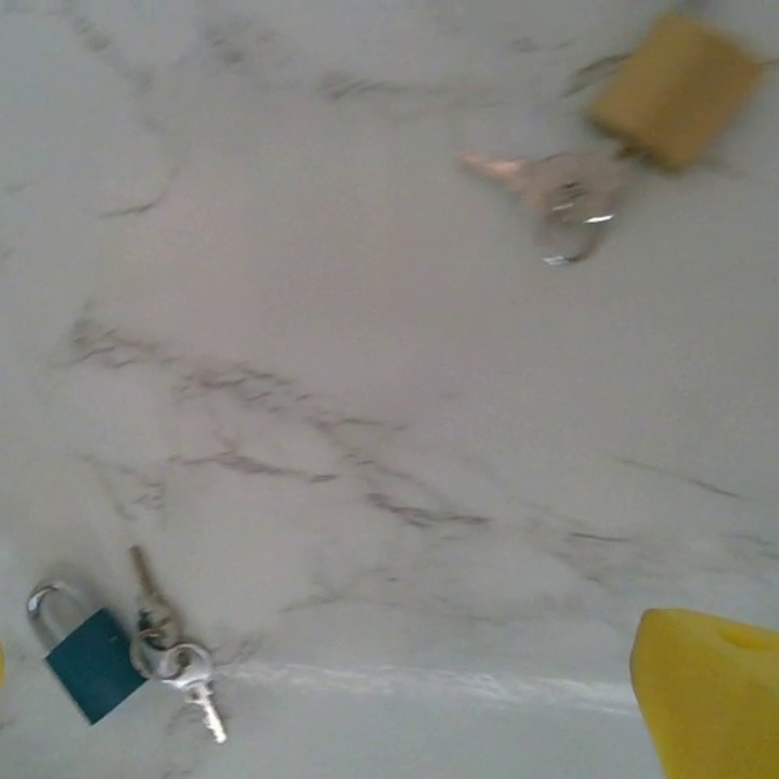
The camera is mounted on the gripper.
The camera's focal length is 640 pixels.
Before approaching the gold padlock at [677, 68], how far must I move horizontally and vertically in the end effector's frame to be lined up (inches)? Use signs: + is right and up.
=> [2.9, 3.1]
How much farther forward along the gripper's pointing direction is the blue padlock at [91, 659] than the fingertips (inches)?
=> 2.4
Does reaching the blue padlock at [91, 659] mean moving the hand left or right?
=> left
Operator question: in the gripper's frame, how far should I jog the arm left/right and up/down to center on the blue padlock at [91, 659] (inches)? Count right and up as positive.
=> [-2.5, -2.8]
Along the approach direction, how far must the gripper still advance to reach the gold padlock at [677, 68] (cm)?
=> 7.5
